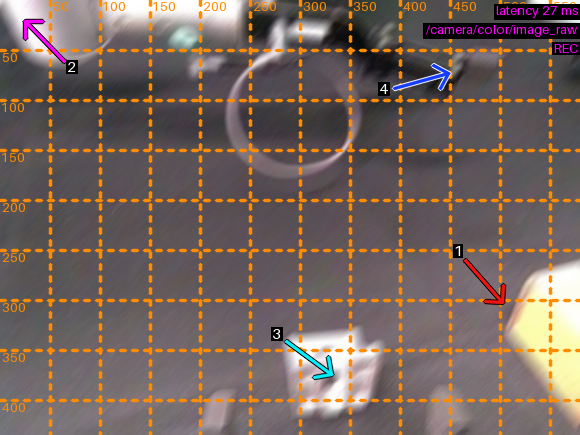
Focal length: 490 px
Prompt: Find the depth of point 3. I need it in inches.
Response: 7.9

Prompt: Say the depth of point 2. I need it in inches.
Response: 11.1

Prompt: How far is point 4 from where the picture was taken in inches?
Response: 10.8

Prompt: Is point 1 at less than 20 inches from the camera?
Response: yes

